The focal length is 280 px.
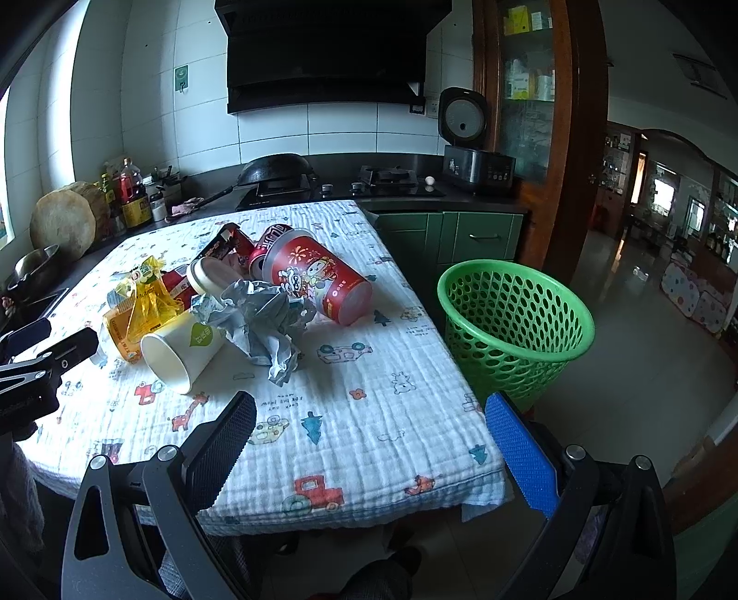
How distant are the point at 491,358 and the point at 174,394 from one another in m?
0.38

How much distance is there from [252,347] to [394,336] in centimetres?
14.8

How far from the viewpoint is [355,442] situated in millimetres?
204

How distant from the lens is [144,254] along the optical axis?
53.5 cm

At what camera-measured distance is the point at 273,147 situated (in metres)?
1.10

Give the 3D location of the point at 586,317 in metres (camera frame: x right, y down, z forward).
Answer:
(0.354, 0.005, 0.361)

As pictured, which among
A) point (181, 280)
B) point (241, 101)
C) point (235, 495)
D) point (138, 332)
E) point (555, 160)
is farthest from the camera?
point (241, 101)

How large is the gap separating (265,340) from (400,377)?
128 millimetres

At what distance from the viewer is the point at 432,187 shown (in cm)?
107.6

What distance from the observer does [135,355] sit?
256 millimetres

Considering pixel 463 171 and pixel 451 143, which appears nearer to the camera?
pixel 463 171

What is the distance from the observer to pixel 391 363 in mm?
273

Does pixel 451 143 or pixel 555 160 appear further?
pixel 451 143

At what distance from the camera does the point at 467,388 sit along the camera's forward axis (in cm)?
24.7

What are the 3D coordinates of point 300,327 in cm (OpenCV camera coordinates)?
(-7.2, 1.4, 29.7)

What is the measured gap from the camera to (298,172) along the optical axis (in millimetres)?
957

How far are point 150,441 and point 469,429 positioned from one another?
282mm

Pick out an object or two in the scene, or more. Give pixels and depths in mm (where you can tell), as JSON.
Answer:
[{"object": "green basket", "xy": [512, 323], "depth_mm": 540}, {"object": "tiled floor", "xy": [646, 369]}, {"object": "crumpled paper", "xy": [262, 323], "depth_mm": 247}]
